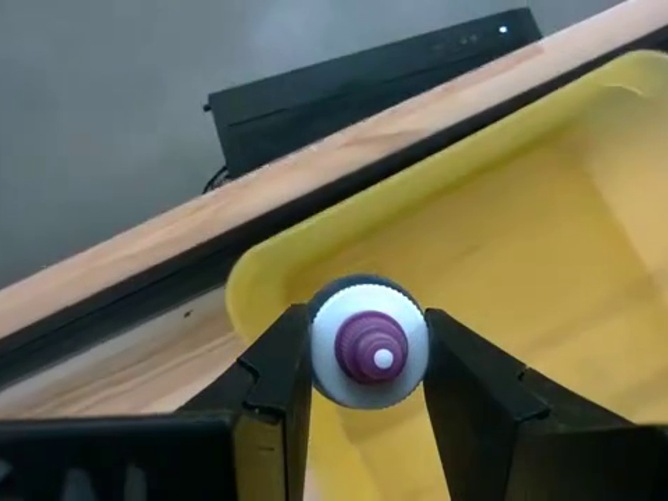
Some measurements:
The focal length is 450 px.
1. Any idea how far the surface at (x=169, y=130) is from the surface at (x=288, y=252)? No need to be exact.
1.05 meters
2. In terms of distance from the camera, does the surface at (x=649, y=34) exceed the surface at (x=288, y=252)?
yes
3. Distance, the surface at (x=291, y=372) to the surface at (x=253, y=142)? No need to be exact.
0.55 meters
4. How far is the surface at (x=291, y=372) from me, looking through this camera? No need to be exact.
0.07 meters
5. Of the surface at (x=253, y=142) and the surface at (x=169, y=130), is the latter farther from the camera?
yes
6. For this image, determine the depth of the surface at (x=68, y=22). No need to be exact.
1.14 meters
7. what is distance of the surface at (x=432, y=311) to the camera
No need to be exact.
0.10 meters
